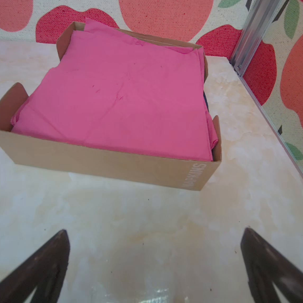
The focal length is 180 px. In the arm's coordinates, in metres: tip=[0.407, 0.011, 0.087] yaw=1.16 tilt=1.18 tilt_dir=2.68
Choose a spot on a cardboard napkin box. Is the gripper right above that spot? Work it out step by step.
Cardboard napkin box: pixel (107, 162)
Going straight down, the gripper lands at: (142, 261)
Error right in the image ≈ -0.036 m
Error up in the image ≈ 0.066 m
Image right, in the arm's axes = (cos(yaw), sin(yaw)) = (cos(1.16), sin(1.16)) = (0.399, 0.917)
Image up, in the arm's axes = (-sin(yaw), cos(yaw)) = (-0.917, 0.399)
Move = error right * image right + error up * image up = -0.036 * (0.399, 0.917) + 0.066 * (-0.917, 0.399) = (-0.075, -0.007) m
Goal = tip + move = (0.407, 0.011) + (-0.075, -0.007) = (0.332, 0.004) m
Length of the move = sqrt((-0.075)^2 + (-0.007)^2) = 0.075 m
Lined up (within 0.02 m)? 0.075 >= 0.02, so no
